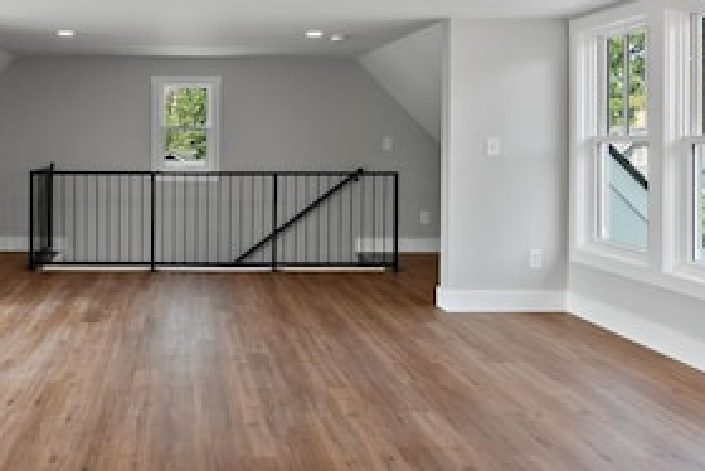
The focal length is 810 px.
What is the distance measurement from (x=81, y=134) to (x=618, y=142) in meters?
5.63

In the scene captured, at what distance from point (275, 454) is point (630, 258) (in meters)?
3.39

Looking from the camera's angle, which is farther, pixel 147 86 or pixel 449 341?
pixel 147 86

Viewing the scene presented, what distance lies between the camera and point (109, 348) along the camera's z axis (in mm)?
4782

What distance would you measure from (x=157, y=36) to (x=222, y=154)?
8.07ft

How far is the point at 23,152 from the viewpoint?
8.63 m

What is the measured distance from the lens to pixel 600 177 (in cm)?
621

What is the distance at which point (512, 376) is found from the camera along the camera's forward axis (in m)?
4.65

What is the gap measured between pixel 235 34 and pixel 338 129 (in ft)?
8.81

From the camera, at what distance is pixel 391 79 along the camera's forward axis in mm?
8705

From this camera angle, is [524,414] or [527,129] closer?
[524,414]

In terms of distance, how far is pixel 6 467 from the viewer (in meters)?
2.94

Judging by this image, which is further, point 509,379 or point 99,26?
point 99,26

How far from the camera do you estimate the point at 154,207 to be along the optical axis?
8.52 m

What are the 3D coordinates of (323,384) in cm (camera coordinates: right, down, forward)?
(-17, 77, 432)

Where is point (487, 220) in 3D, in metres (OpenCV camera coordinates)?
(0.96, -0.13, 6.35)

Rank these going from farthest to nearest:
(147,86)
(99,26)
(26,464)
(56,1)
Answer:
(147,86) → (99,26) → (56,1) → (26,464)

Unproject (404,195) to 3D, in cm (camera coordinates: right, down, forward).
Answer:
(54, -48, 957)

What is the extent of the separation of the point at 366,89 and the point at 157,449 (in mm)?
6684

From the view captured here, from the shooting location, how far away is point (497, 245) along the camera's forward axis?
638cm

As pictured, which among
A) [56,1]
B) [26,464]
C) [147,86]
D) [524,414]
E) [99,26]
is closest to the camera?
[26,464]

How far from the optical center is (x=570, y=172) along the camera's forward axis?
6350mm

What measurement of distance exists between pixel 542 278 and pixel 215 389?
10.4ft
